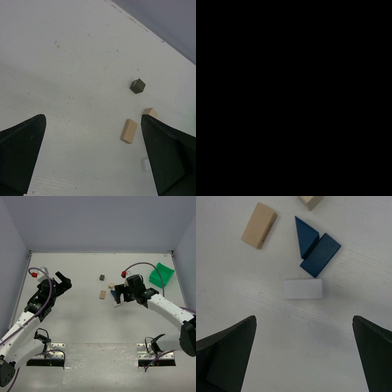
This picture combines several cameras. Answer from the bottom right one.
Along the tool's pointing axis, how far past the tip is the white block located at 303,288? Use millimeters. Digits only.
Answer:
92
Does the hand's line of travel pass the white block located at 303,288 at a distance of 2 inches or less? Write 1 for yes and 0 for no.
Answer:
0
